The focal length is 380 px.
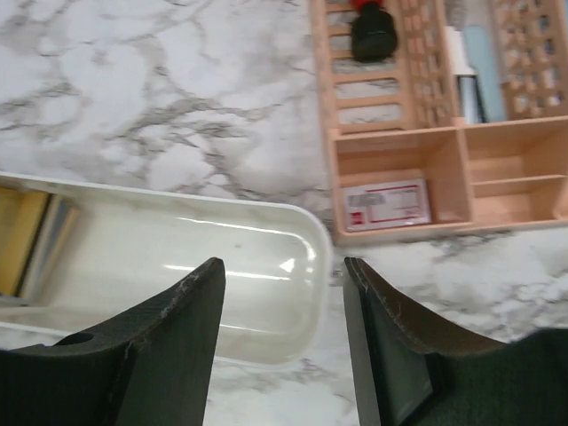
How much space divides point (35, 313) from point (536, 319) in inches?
15.77

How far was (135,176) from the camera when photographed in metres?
0.343

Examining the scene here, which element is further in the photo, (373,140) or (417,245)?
(417,245)

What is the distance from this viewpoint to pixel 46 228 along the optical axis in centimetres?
31.6

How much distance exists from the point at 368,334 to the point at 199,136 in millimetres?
283

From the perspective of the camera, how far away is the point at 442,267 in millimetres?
309

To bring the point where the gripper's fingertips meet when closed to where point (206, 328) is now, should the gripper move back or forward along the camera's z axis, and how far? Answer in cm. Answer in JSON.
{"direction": "back", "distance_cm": 3.3}

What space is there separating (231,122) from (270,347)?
0.641ft

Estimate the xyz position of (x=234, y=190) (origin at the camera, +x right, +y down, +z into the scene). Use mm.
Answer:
(-42, -19, 335)

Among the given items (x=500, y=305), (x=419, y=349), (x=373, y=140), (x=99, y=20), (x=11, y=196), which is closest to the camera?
(x=419, y=349)

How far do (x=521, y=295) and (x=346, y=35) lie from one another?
267mm

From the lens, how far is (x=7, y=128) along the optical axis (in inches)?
14.19

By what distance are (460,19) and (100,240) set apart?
0.365m

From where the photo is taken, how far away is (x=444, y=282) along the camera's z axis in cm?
30.7

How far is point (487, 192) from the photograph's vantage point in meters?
0.281

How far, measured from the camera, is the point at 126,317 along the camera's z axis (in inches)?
3.51

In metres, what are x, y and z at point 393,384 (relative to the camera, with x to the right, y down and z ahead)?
(0.021, 0.033, 0.072)

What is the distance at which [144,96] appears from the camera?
0.355m

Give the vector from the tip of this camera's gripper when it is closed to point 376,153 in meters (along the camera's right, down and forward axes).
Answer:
(0.065, -0.063, 0.122)

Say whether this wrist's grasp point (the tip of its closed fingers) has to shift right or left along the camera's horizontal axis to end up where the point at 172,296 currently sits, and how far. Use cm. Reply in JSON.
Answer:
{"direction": "left", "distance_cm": 3.0}

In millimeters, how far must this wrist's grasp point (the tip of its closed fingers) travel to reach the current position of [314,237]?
164

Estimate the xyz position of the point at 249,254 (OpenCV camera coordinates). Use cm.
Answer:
(-2.8, 3.5, 32.4)

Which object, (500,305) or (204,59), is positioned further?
(204,59)

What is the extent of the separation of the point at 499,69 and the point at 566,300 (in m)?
0.199

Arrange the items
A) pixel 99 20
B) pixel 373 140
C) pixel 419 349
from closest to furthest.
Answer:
pixel 419 349 → pixel 373 140 → pixel 99 20

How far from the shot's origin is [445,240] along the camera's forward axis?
12.32 inches
